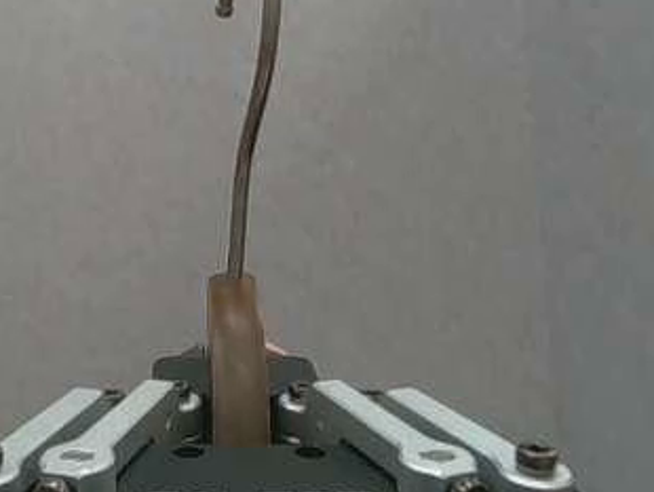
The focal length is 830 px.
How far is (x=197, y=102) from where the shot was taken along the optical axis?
4.858 feet

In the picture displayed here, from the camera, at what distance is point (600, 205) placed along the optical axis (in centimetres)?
155.9

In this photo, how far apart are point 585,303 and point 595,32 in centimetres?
48.9

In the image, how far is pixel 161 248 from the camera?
1428 millimetres

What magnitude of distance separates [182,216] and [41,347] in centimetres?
33.2

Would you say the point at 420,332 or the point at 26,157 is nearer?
the point at 26,157

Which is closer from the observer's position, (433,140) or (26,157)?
(26,157)

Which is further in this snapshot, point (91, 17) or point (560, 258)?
point (560, 258)

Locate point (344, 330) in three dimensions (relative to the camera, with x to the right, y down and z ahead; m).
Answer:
(0.027, 0.150, 1.536)

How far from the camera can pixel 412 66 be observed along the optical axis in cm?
164.8

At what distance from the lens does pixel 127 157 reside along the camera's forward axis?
1.423 meters

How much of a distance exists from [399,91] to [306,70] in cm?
19.2

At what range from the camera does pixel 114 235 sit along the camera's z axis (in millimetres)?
1401

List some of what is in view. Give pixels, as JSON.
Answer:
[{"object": "wooden hanger", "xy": [235, 332]}]

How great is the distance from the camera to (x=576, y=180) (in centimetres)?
161.7

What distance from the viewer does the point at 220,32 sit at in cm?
147.4

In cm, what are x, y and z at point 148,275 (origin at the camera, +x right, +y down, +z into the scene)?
(-31.0, 5.1, 141.5)

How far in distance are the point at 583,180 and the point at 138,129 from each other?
0.817 metres
